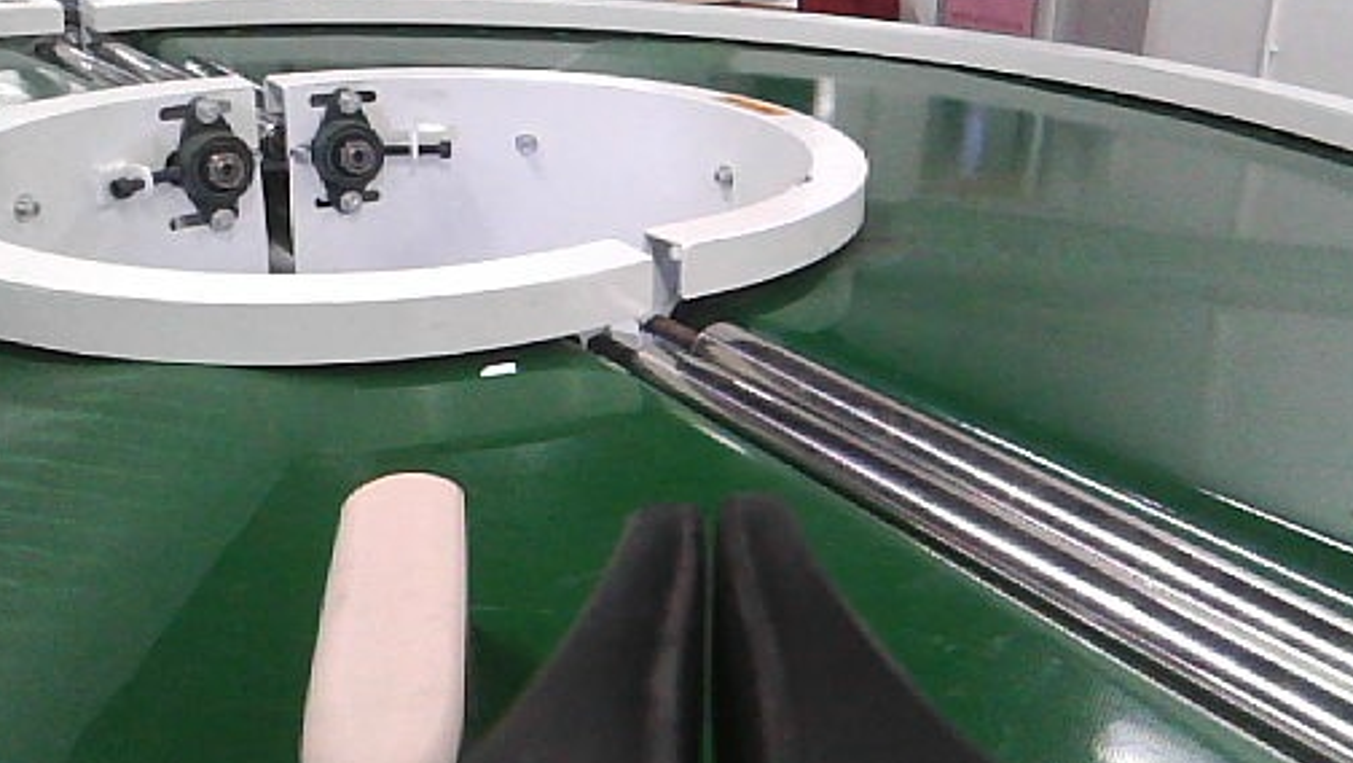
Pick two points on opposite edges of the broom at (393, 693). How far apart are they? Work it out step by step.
Actual size ≈ 4.1 cm
Edge pixels: (306, 685), (466, 700)
Size in pixels = sqrt((466 - 306)^2 + (700 - 685)^2) = 161 px
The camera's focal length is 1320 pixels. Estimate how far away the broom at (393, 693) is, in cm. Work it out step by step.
Distance from the camera = focal length * actual size / size in pixels = 1320 * 4.1 / 161 = 33.6 cm
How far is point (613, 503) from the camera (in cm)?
52.6
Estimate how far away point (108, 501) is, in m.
0.510
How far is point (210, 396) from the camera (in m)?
0.597
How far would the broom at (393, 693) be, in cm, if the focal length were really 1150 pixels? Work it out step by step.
Distance from the camera = focal length * actual size / size in pixels = 1150 * 4.1 / 161 = 29.3 cm
